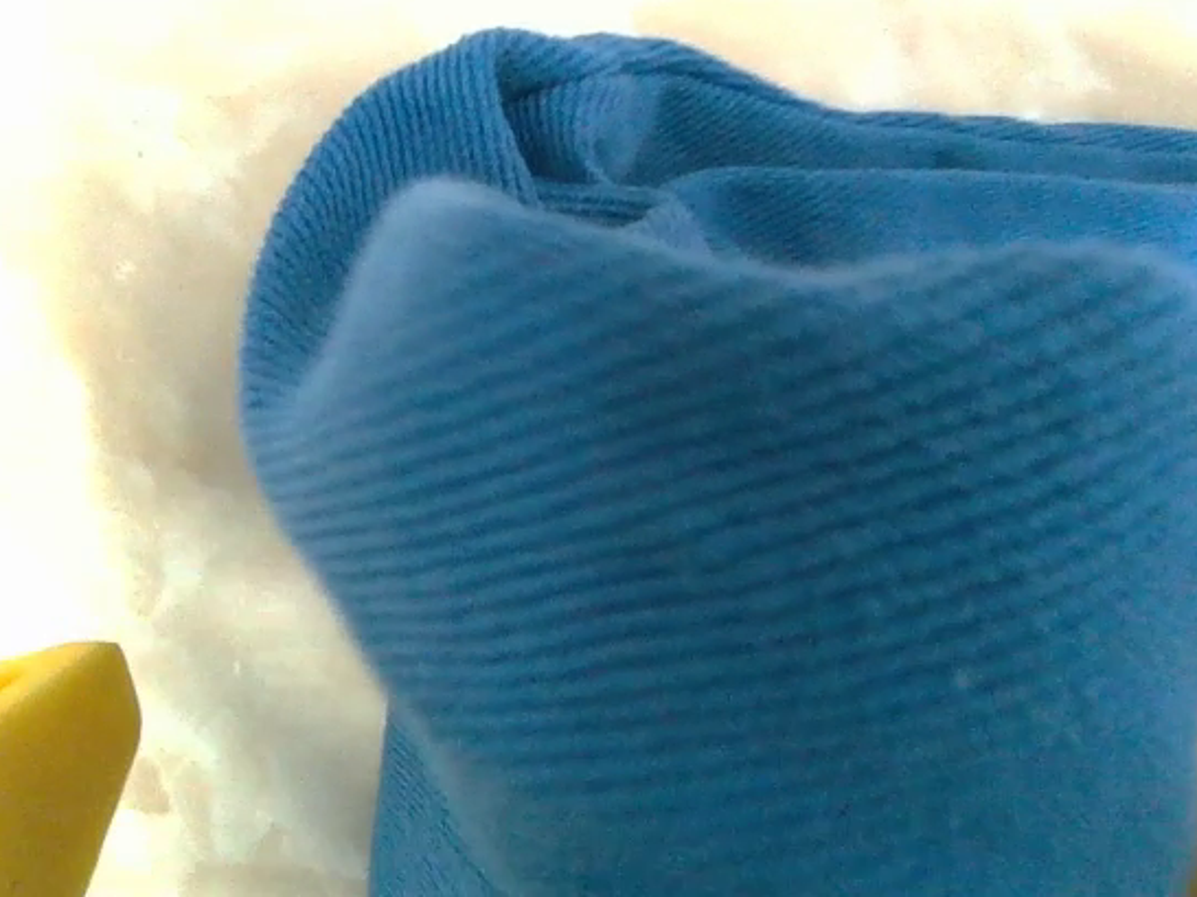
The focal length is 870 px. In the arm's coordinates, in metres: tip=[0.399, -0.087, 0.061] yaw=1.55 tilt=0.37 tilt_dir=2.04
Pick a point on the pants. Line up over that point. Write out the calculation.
Pants: pixel (748, 503)
Going straight down, the gripper lands at: (468, 517)
Error right in the picture ≈ 0.004 m
Error up in the picture ≈ 0.033 m
Picture right, in the arm's axes = (cos(yaw), sin(yaw)) = (cos(1.55), sin(1.55)) = (0.021, 1.000)
Picture up, in the arm's axes = (-sin(yaw), cos(yaw)) = (-1.000, 0.021)
Move = error right * picture right + error up * picture up = 0.004 * (0.021, 1.000) + 0.033 * (-1.000, 0.021) = (-0.033, 0.005) m
New position = tip + move = (0.399, -0.087) + (-0.033, 0.005) = (0.366, -0.082) m
Length of the move = sqrt((-0.033)^2 + 0.005^2) = 0.033 m
Lined up before the move (within 0.02 m)? 0.033 >= 0.02, so no
